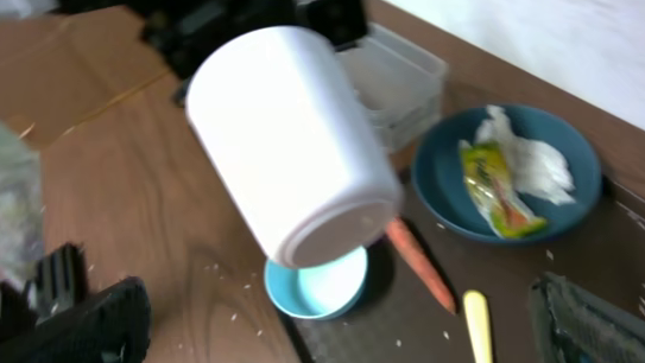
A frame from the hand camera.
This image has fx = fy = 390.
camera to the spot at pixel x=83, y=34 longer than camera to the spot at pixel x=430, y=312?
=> yes
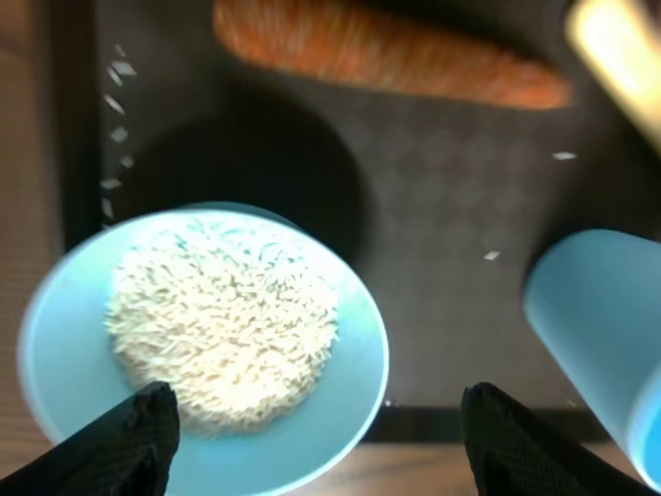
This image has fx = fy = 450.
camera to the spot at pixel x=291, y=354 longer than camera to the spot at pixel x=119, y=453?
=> yes
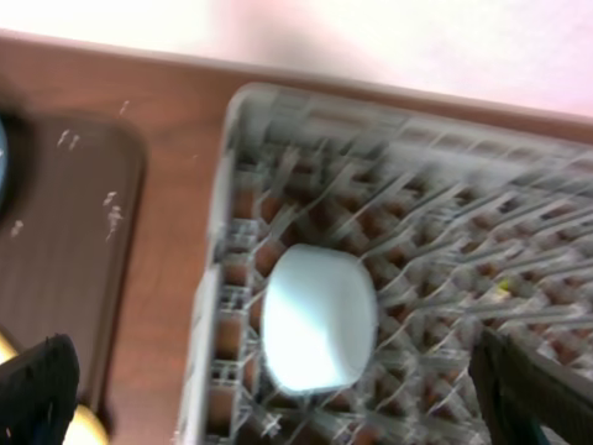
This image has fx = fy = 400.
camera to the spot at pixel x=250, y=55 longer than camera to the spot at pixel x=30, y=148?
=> yes
